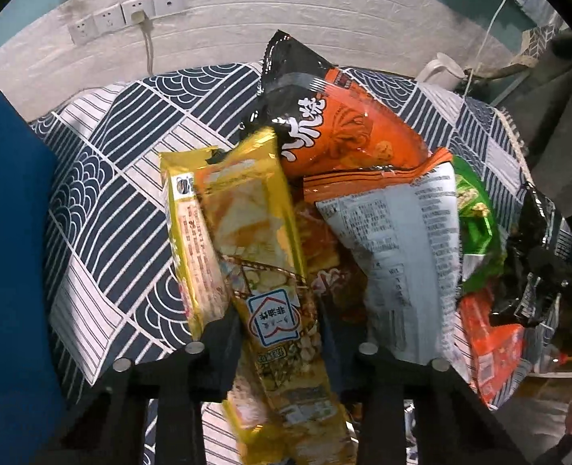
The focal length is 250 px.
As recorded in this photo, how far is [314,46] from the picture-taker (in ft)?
2.009

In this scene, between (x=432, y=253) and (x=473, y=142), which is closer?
(x=432, y=253)

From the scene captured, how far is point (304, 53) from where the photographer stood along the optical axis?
12.1cm

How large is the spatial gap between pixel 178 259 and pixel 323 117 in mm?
110

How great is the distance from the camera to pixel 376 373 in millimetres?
63

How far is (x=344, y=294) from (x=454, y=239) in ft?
0.206

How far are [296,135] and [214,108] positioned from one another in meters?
0.104

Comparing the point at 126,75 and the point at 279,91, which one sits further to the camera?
the point at 126,75

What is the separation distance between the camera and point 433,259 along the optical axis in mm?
90

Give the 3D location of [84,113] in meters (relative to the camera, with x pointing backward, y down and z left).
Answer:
(-0.163, -0.119, 0.198)

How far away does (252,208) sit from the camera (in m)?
0.099

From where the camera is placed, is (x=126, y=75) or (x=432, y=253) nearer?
(x=432, y=253)

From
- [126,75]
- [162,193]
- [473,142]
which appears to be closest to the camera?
[162,193]

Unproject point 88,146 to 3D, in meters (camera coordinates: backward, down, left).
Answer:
(-0.156, -0.076, 0.171)

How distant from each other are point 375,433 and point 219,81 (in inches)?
9.50

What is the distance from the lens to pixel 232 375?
75mm

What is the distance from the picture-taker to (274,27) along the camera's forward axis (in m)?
0.526

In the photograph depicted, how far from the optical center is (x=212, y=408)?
12.7 centimetres

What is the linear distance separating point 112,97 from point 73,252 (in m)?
0.144

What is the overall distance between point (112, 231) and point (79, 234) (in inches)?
1.41

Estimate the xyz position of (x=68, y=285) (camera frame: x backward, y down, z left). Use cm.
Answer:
(-13.2, 4.0, 16.6)

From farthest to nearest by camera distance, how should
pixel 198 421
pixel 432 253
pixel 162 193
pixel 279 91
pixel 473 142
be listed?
pixel 473 142 > pixel 162 193 > pixel 279 91 > pixel 432 253 > pixel 198 421

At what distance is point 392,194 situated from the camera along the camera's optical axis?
10.4cm
